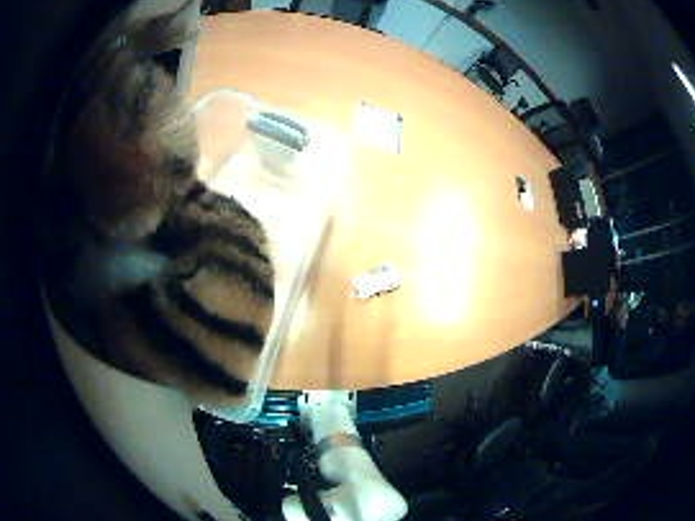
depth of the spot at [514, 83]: 50.6 in
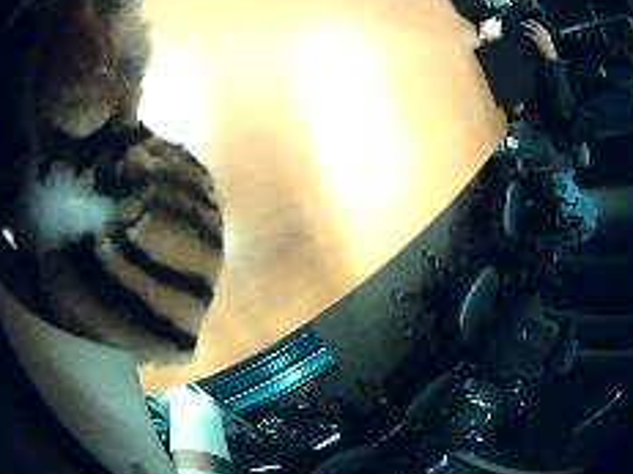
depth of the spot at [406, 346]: 65.6 in
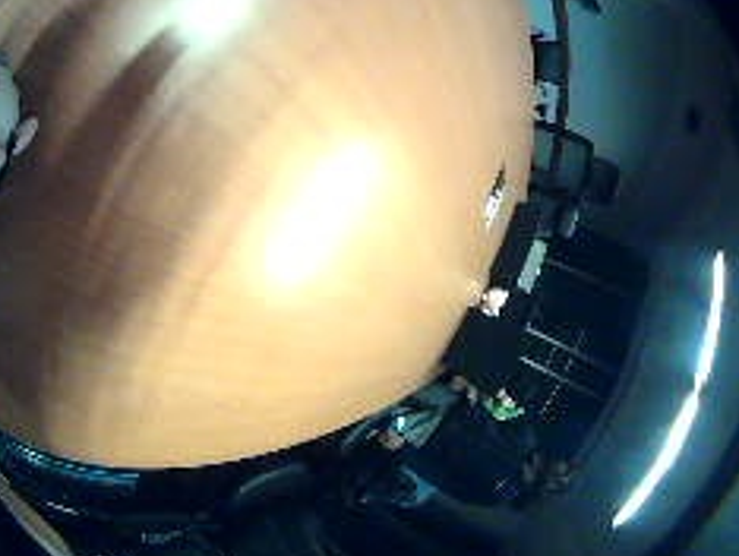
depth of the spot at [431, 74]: 8.2 in
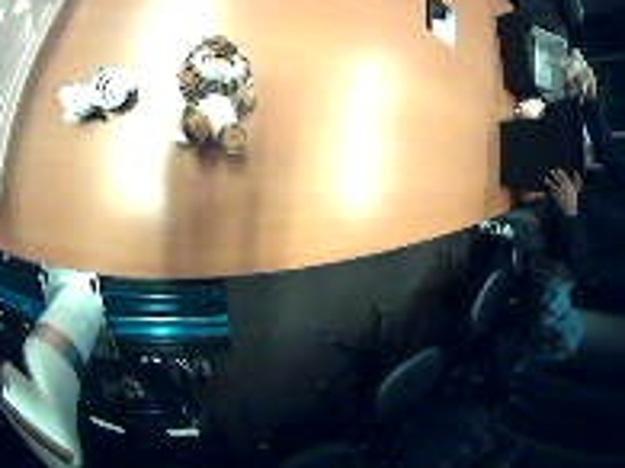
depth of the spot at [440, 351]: 52.1 in
